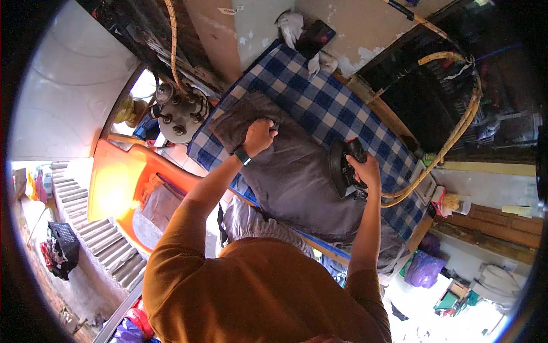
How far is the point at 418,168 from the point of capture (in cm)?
60.6

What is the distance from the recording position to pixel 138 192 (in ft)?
2.477

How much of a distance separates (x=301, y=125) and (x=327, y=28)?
1.101 feet

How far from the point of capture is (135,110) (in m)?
0.917

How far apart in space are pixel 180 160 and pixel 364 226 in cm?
125.3

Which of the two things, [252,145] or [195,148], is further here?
[195,148]

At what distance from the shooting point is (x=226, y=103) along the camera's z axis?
51.3 cm

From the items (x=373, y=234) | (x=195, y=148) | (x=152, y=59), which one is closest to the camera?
(x=373, y=234)

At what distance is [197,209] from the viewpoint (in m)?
0.340

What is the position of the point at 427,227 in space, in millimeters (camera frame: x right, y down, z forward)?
(781, 329, 654)

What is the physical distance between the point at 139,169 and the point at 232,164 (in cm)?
69.9

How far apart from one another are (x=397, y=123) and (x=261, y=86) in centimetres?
56.7

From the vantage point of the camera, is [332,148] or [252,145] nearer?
[252,145]

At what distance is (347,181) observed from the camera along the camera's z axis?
550 mm

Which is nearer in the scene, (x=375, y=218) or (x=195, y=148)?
(x=375, y=218)

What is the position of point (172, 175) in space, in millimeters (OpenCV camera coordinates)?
(-575, 48, 802)

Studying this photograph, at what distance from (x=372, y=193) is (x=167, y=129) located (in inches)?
33.52

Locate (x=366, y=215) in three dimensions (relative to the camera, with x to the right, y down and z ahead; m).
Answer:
(0.217, 0.126, 0.400)

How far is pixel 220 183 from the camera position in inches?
14.69

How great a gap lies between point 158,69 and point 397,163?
3.914ft

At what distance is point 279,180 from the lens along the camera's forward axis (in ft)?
1.739

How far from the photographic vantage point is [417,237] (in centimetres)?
65.1

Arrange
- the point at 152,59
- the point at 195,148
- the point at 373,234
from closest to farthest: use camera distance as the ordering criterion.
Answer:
1. the point at 373,234
2. the point at 195,148
3. the point at 152,59
